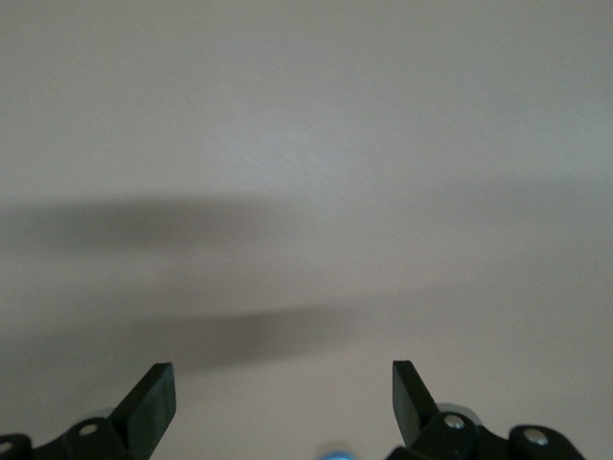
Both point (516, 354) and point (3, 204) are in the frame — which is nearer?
point (3, 204)

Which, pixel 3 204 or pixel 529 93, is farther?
pixel 529 93

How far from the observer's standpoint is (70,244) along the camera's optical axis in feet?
0.718

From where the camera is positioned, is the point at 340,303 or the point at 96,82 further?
the point at 340,303

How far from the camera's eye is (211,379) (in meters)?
0.245

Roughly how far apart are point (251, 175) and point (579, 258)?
0.858 feet

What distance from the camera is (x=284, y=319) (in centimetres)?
25.0

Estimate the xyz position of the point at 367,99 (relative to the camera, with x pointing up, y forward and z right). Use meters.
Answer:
(0.087, 0.243, 0.038)

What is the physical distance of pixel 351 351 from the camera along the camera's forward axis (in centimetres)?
26.2

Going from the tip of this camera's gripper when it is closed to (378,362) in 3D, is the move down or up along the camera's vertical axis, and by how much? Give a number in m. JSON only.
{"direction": "down", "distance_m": 0.035}

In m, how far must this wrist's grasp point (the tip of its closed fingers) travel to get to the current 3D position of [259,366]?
0.095

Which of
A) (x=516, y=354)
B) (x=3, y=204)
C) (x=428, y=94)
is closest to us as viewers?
(x=3, y=204)

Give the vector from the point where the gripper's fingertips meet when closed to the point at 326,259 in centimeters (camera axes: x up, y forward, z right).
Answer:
(4.1, 8.7, 2.2)

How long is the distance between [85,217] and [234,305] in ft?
0.341

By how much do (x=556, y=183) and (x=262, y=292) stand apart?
0.233 metres

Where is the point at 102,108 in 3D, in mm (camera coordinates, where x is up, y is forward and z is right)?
(71, 214, -120)

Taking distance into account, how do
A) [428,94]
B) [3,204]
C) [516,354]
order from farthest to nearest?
[516,354] → [428,94] → [3,204]

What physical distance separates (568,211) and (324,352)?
21.4 cm

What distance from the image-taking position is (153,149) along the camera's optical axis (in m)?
0.222

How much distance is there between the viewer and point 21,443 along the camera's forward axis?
9.7 centimetres

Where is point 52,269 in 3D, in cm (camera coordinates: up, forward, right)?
(-2.3, 21.8, -15.3)

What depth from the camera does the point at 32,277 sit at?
217mm

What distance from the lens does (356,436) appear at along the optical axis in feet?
0.887

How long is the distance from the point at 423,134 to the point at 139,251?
0.658 ft

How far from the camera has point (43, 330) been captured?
221 millimetres

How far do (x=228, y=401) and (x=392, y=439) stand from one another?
0.418ft

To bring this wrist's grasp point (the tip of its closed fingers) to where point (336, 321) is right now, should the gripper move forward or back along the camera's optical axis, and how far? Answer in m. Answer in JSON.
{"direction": "forward", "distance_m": 0.094}
